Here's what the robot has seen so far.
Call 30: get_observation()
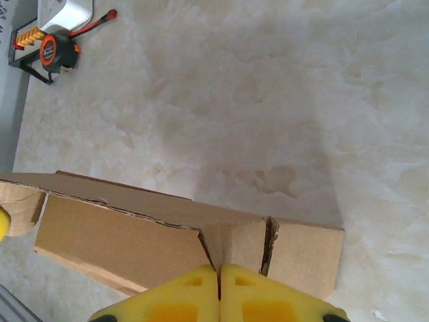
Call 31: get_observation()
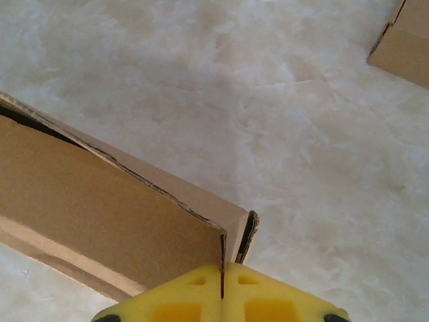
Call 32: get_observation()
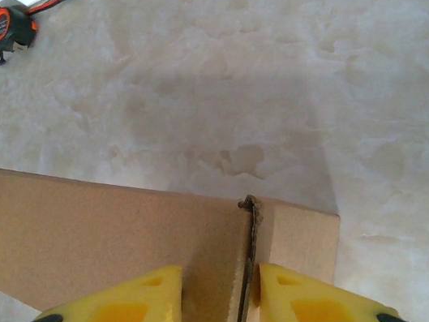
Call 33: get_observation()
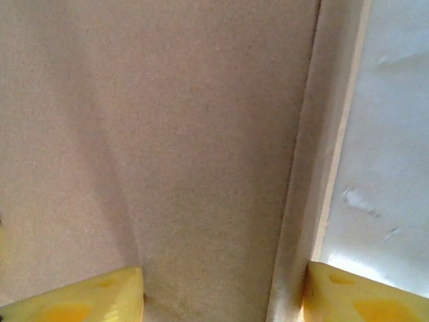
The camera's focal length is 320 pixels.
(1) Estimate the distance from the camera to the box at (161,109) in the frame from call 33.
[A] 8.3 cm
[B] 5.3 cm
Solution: A
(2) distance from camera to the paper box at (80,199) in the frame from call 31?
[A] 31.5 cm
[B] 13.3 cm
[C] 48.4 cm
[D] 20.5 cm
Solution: B
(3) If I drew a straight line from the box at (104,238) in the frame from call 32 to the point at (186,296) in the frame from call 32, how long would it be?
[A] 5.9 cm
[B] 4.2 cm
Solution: B
